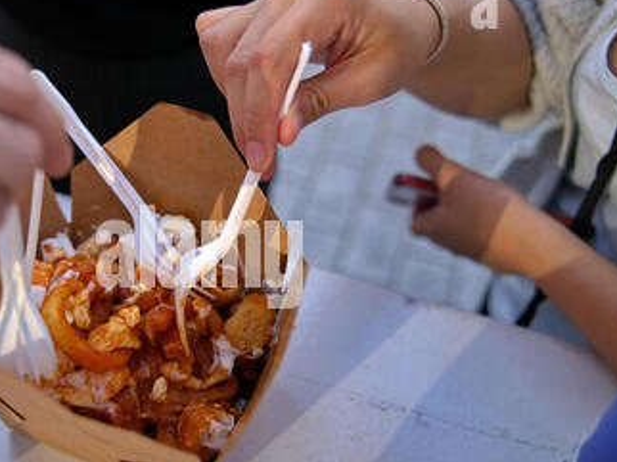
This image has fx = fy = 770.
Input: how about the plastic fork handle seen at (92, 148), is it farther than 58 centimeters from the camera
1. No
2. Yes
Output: 1
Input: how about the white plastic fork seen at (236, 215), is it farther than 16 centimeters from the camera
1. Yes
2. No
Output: 1
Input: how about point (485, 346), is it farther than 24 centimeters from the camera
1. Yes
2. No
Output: 1
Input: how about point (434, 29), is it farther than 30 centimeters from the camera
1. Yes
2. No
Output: 1
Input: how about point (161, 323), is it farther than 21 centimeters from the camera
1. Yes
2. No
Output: 1
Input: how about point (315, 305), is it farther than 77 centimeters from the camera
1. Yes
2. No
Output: 2
